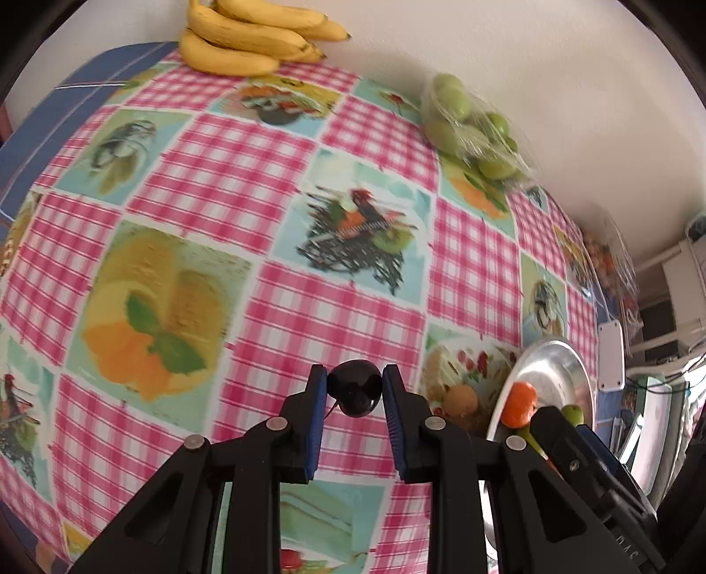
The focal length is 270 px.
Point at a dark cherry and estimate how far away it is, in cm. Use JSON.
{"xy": [354, 383], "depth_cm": 11.9}
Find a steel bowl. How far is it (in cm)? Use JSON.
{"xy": [550, 365], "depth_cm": 23.2}
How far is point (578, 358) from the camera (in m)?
0.222
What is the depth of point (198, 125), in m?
0.179
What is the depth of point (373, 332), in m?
0.183
